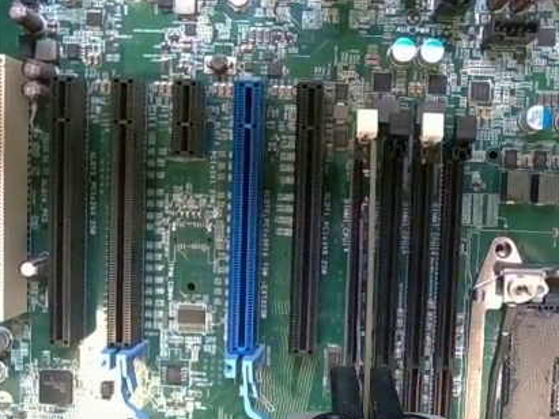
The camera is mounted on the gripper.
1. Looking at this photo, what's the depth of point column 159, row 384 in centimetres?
19.0 cm
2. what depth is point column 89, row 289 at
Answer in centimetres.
19.0 cm
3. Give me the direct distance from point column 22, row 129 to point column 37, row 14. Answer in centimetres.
3.9 cm
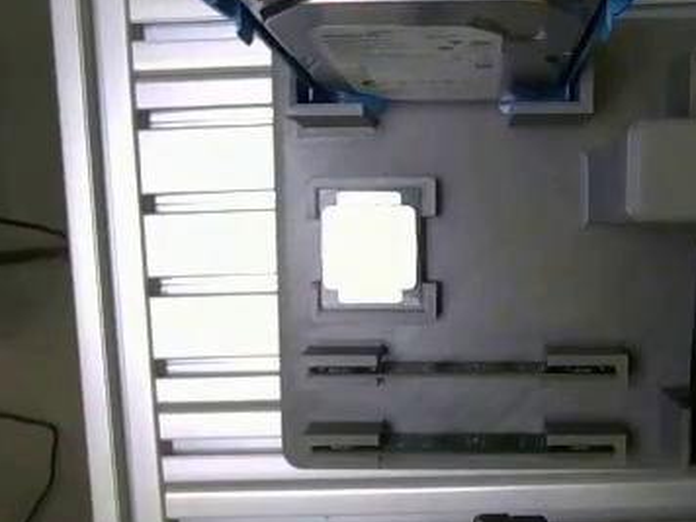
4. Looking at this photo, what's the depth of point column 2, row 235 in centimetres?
127.4 cm
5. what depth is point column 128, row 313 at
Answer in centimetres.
38.8 cm
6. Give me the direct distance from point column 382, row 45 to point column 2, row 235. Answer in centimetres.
115.5 cm
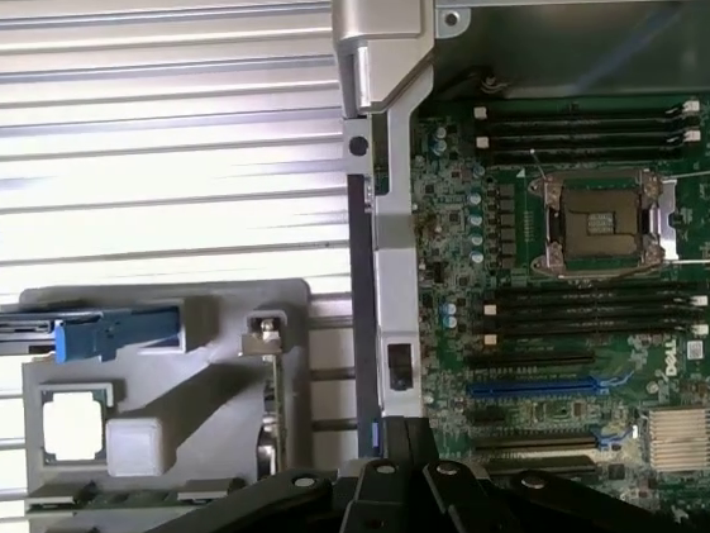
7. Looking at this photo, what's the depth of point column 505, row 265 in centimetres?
35.0 cm
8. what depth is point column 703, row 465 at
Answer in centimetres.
34.6 cm
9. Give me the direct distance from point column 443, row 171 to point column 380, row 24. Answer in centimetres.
16.0 cm
